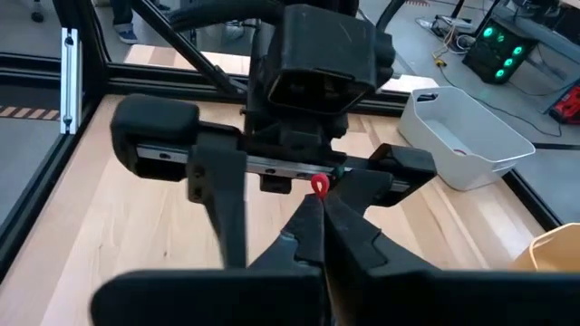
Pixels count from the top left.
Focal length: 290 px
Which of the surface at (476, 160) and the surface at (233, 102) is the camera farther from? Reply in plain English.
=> The surface at (233, 102) is further.
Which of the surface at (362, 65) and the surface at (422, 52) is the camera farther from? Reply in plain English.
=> The surface at (422, 52) is further.
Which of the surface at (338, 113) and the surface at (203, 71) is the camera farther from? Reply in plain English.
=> The surface at (203, 71) is further.
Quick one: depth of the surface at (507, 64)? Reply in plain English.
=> About 2.846 metres.
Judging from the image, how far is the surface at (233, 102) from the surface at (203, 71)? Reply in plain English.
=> Just about 0.077 metres.
